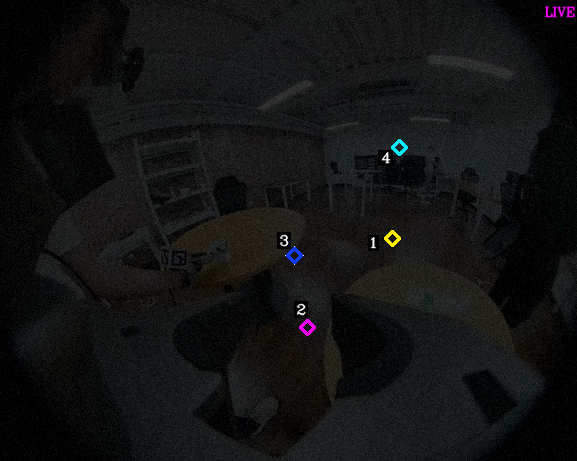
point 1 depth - 1.68 m
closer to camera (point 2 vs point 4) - Point 2
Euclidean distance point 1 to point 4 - 4.16 m
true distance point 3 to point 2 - 0.95 m
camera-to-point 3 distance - 1.74 m
